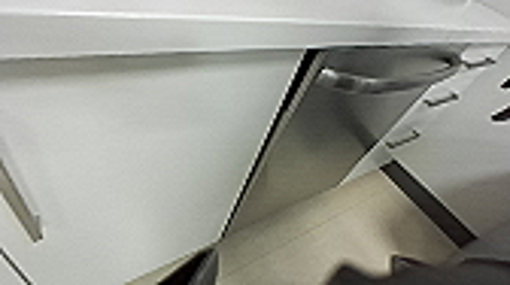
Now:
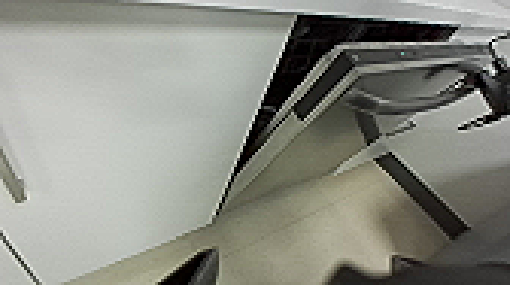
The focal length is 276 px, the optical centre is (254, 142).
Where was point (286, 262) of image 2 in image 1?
[293, 274]
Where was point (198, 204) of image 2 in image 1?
[205, 219]
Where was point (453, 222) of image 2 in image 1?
[460, 231]
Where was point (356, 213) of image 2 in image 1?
[362, 223]
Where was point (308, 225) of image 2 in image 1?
[314, 237]
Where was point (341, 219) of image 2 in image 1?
[347, 230]
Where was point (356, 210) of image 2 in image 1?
[362, 220]
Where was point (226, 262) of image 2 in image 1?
[233, 275]
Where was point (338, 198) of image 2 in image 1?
[343, 208]
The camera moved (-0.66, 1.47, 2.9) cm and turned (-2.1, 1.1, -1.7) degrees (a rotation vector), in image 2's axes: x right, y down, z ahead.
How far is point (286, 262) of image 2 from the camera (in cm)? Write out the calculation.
Match in image 1: (293, 274)
Lens distortion: small
With the camera's turn undone = (293, 274) rotated by (2.1, -1.1, 1.7) degrees = (283, 262)
Shift in x = 283 − 286 = -3 px, too small to triangulate
Depth ≈ 104.3 cm
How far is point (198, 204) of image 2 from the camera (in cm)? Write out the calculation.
Match in image 1: (205, 219)
Lens distortion: small
With the camera's turn undone = (205, 219) rotated by (2.1, -1.1, 1.7) degrees = (198, 207)
Shift in y = 207 − 204 = 3 px, too small to triangulate
Depth ≈ 75.3 cm
